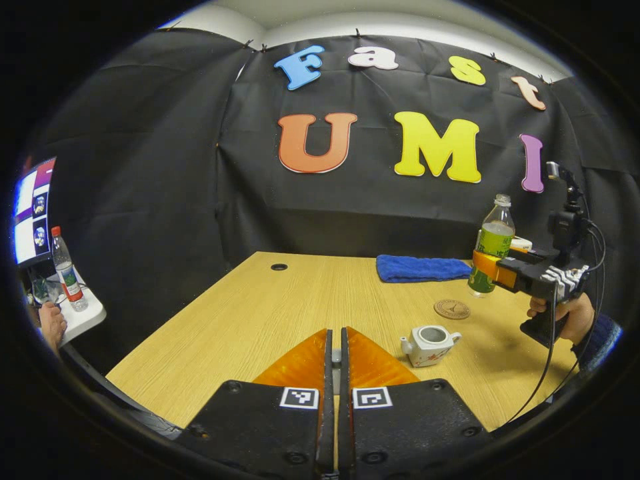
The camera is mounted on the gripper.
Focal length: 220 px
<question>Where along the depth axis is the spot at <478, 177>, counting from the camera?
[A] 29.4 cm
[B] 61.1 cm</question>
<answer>B</answer>
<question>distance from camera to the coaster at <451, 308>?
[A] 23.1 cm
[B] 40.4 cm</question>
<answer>B</answer>
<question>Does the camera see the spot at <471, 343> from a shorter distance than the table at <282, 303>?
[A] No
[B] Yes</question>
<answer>B</answer>
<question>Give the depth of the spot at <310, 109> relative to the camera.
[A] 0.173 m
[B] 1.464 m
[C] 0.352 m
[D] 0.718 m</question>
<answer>D</answer>
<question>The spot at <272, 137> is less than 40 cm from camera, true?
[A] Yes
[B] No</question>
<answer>B</answer>
